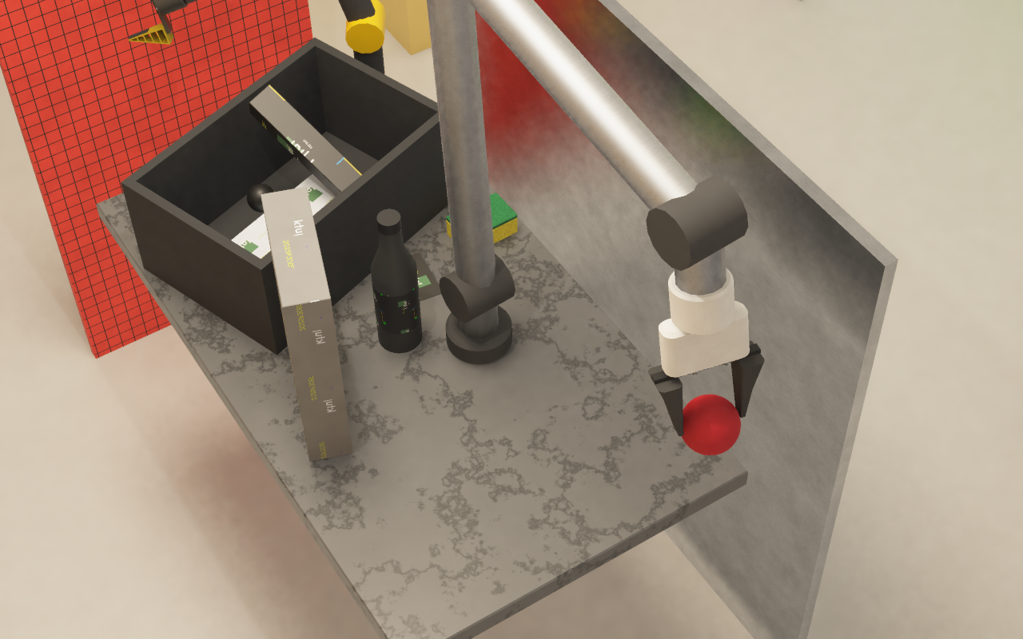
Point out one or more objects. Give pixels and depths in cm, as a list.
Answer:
- ball [710, 424]: 176.8 cm

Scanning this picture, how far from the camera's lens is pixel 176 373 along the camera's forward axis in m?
3.09

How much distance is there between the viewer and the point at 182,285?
2.29m

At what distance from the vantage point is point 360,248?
2276 mm

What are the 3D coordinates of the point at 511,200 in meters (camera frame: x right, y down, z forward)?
(-0.001, -0.202, 2.816)

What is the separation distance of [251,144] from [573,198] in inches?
20.47

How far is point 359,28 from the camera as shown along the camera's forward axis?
240.5 cm

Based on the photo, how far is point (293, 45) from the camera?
113.38 inches

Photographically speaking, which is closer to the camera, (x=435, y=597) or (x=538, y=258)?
(x=435, y=597)

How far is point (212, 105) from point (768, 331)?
1143 millimetres

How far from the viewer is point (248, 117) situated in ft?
7.69

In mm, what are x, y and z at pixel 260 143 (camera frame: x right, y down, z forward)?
(-363, -255, 2399)

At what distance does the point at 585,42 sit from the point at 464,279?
43.2 cm

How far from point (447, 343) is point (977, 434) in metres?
1.20

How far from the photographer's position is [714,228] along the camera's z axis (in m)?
1.60

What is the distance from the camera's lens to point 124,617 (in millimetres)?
2752

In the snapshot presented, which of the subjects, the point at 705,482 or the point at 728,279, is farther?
the point at 705,482

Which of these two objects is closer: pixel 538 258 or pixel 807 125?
pixel 538 258
